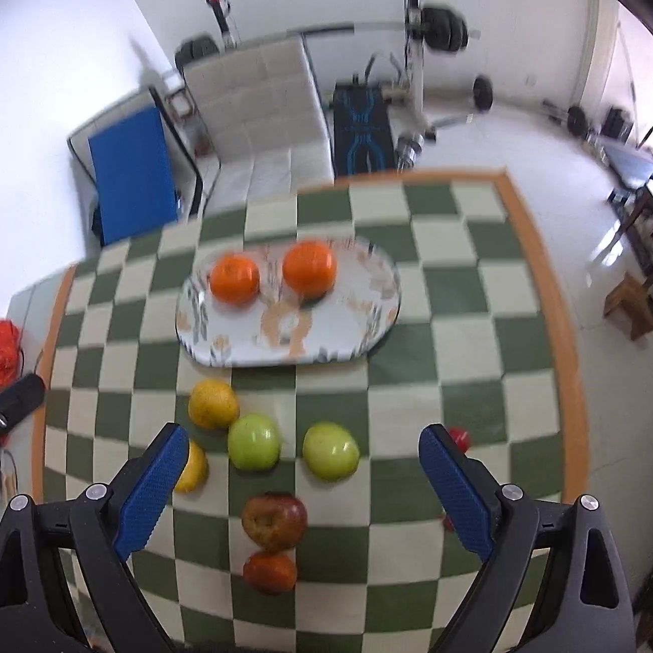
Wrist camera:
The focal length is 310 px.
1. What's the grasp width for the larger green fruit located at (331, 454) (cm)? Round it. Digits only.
5
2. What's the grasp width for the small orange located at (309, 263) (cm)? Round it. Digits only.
6
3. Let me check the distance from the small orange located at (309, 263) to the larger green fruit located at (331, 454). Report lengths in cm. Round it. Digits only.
20
